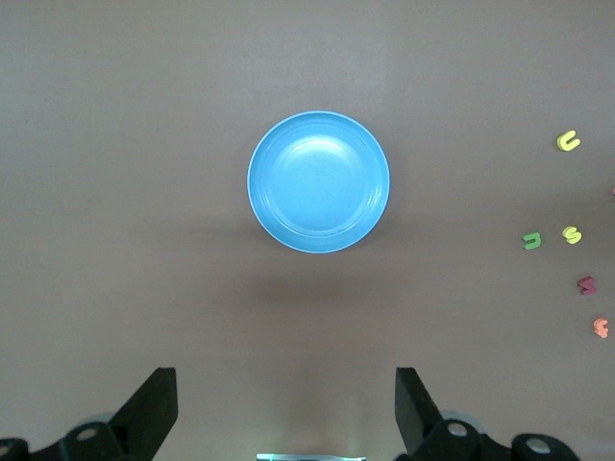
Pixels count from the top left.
**Question:** What lateral and vertical jog brings the TCP onto the line toward the blue plate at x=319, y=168? Give it in centimeters. Return JSON. Count left and up as positive.
**Answer:** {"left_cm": -2.2, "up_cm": 12.3}

**Question:** What is the forward (approach-axis) distance from the jaw tips to the blue plate? Give it in centimeters. Return JSON.
**Answer:** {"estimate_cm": 37.5}

